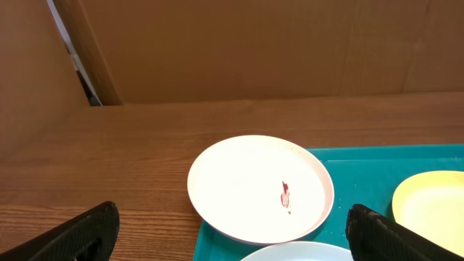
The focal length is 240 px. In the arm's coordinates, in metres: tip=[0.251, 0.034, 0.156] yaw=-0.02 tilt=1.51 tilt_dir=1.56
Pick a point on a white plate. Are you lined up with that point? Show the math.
White plate: pixel (259, 186)
Where the gripper would land if it went straight down: below the image
Gap right in the image ≈ 0.022 m
Gap up in the image ≈ 0.175 m
Image right, in the arm's axes = (cos(yaw), sin(yaw)) = (cos(-0.02), sin(-0.02)) = (1.000, -0.020)
Image up, in the arm's axes = (-sin(yaw), cos(yaw)) = (0.020, 1.000)
Move = gap right * image right + gap up * image up = 0.022 * (1.000, -0.020) + 0.175 * (0.020, 1.000) = (0.025, 0.175) m
New position = tip + move = (0.251, 0.034) + (0.025, 0.175) = (0.276, 0.209) m
Length of the move = sqrt(0.025^2 + 0.175^2) = 0.177 m
Lined up (within 0.02 m)? 0.177 >= 0.02, so no
